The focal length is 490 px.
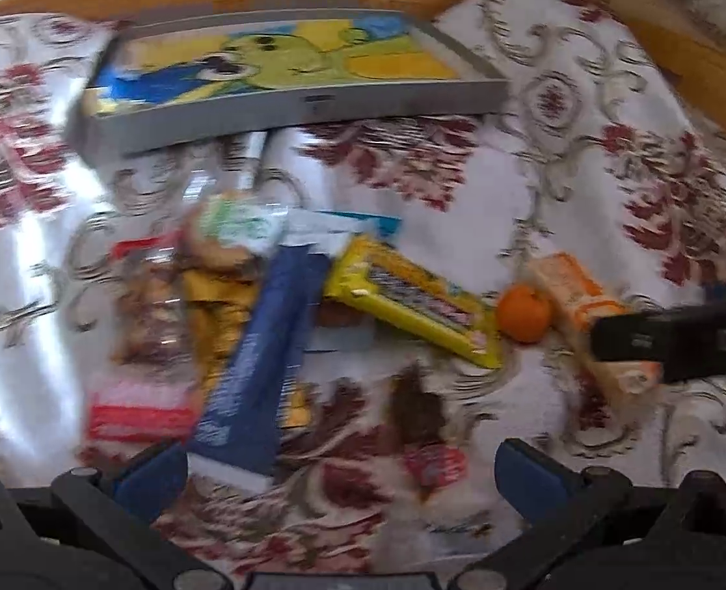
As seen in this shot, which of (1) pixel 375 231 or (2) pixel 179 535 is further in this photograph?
(1) pixel 375 231

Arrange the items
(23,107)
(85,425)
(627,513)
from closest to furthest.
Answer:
(627,513)
(85,425)
(23,107)

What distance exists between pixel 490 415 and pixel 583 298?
0.100 m

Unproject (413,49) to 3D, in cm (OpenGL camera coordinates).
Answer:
(6.1, 28.9, -51.4)

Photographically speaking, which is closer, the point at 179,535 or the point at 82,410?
the point at 179,535

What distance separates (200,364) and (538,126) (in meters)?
0.369

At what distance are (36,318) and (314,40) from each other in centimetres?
43.1

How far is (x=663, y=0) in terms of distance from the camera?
18.74 inches

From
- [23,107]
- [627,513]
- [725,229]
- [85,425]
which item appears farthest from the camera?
[23,107]

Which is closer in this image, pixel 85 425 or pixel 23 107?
pixel 85 425

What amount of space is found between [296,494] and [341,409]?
0.191ft

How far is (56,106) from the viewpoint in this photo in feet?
1.033

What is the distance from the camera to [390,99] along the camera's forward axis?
0.370m

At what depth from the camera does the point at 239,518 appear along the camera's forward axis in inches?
7.13

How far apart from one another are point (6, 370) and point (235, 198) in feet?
0.541

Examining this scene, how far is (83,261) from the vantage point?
28.7 cm

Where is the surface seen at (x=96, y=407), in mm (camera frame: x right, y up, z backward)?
(-135, -56, -214)

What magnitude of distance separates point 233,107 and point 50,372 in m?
0.224

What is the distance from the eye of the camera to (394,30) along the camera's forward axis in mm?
541

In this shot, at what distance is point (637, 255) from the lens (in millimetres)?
301

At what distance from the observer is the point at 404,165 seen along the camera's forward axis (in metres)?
0.354

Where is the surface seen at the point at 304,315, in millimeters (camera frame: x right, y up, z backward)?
(-30, -11, -250)

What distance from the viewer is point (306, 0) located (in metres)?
0.508
